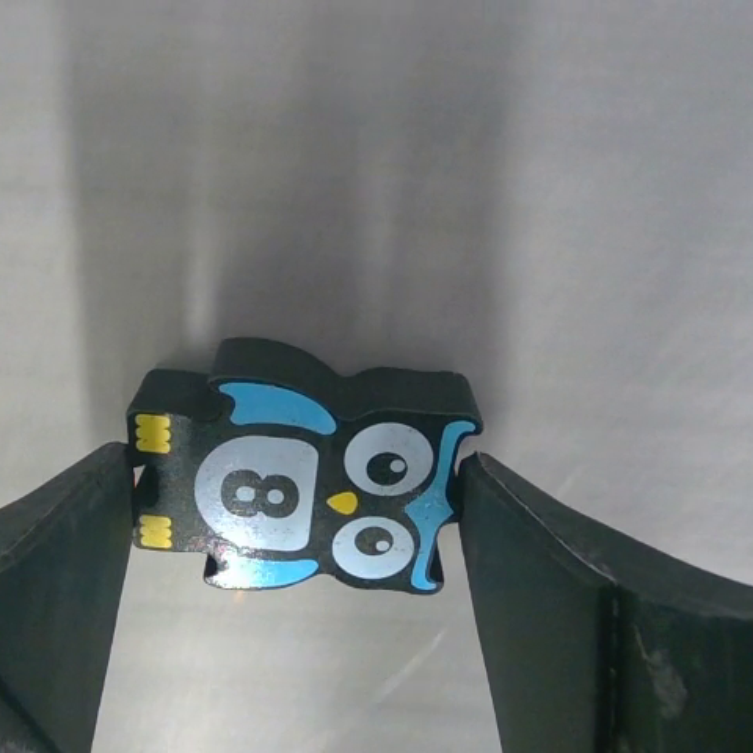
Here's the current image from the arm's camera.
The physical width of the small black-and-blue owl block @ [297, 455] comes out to 6.5 centimetres.
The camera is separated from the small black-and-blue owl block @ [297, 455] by 13.1 centimetres.
